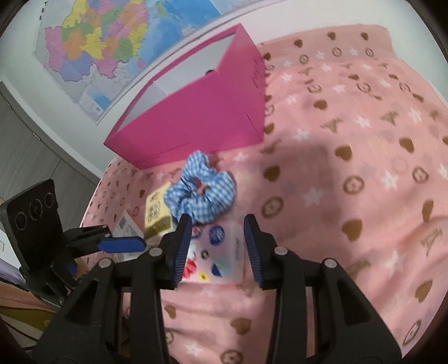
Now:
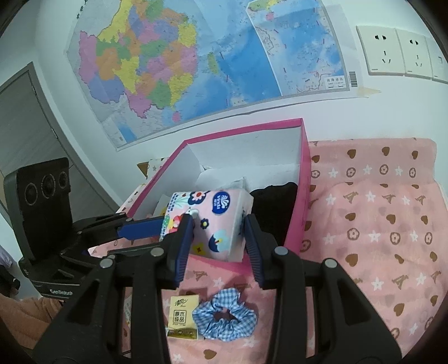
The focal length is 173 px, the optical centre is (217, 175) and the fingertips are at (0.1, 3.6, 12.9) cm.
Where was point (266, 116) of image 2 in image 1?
[213, 34]
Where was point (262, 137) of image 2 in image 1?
[212, 50]
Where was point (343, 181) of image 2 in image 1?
[299, 68]
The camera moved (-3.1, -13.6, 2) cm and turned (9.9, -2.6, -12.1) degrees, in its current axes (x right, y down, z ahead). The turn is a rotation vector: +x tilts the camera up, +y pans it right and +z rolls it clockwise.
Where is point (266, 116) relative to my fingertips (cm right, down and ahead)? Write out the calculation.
In image 1: (213, 34)
Lens distortion: too large to triangulate
Depth ≈ 32.4 cm
Right of the camera ≈ 10.0 cm
Down from the camera ≈ -12.0 cm
Offset = (right, down, depth) − fingertips = (10.0, -12.0, 32.4) − (0.1, 3.6, 12.9) = (9.9, -15.6, 19.5) cm
Between the fingers? no
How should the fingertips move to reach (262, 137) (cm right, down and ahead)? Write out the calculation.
In image 1: (212, 50)
Lens distortion: too large to triangulate
Depth ≈ 32.7 cm
Right of the camera ≈ 8.9 cm
Down from the camera ≈ -7.5 cm
Offset = (right, down, depth) − fingertips = (8.9, -7.5, 32.7) − (0.1, 3.6, 12.9) = (8.8, -11.1, 19.8) cm
Between the fingers? no
